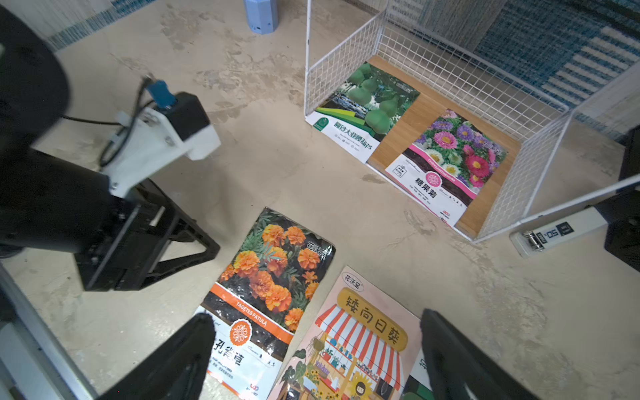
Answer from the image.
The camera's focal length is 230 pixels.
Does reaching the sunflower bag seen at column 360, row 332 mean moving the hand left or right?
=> right
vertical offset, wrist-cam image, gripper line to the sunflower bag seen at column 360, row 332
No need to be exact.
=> 157 mm down
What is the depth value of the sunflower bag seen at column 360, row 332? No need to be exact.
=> ~259 mm
